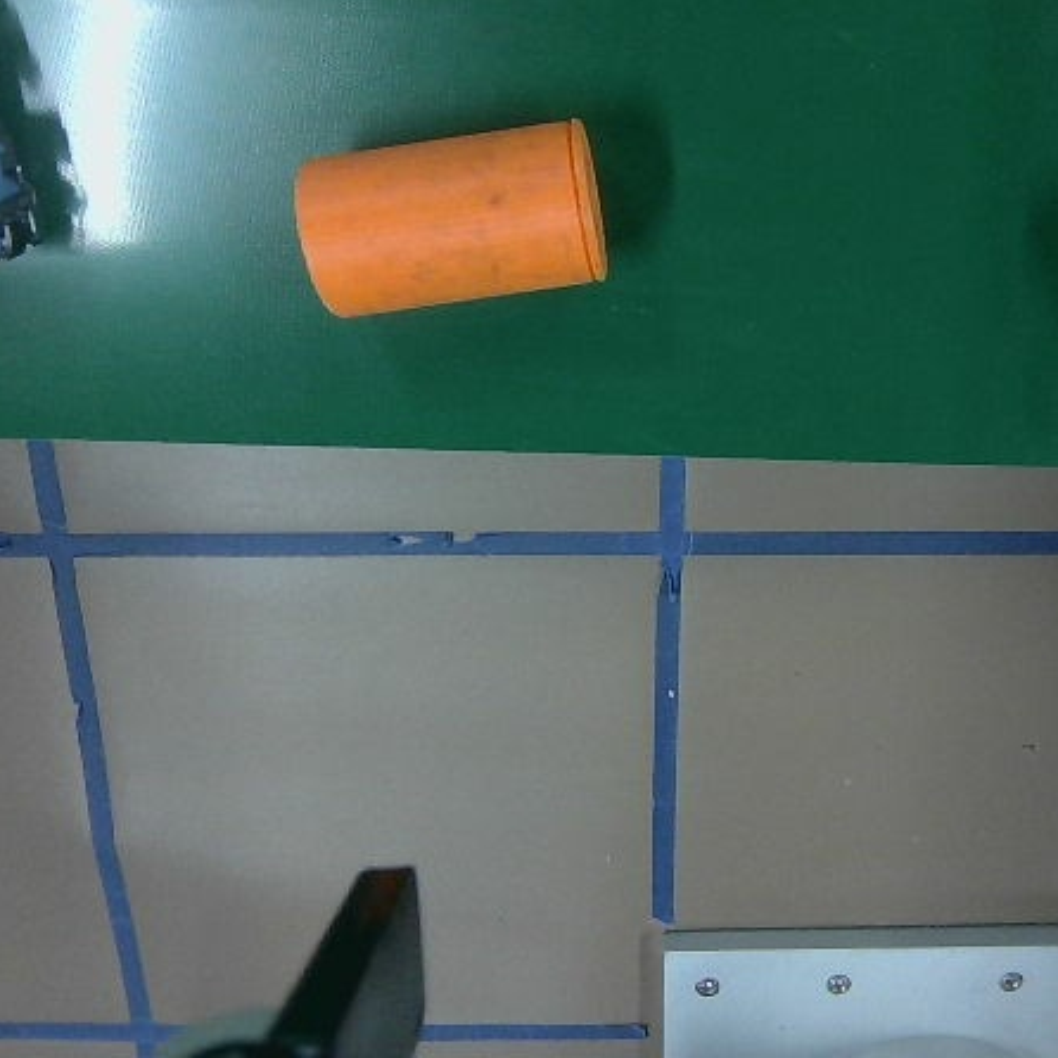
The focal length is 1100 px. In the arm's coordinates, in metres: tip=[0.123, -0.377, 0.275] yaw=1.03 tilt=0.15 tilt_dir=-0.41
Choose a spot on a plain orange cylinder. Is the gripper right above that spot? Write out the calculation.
Plain orange cylinder: at (489, 214)
Going straight down, the gripper lands at: (682, 454)
Offset right in the picture: about -0.054 m
Offset up in the picture: about 0.094 m
Picture right, in the arm's axes = (cos(yaw), sin(yaw)) = (cos(1.03), sin(1.03)) = (0.515, 0.857)
Picture up, in the arm's axes = (-sin(yaw), cos(yaw)) = (-0.857, 0.515)
Move = offset right * picture right + offset up * picture up = -0.054 * (0.515, 0.857) + 0.094 * (-0.857, 0.515) = (-0.108, 0.002) m
Target = tip + move = (0.123, -0.377) + (-0.108, 0.002) = (0.015, -0.375) m
Length of the move = sqrt((-0.108)^2 + 0.002^2) = 0.108 m
Lined up (within 0.02 m)? 0.108 >= 0.02, so no
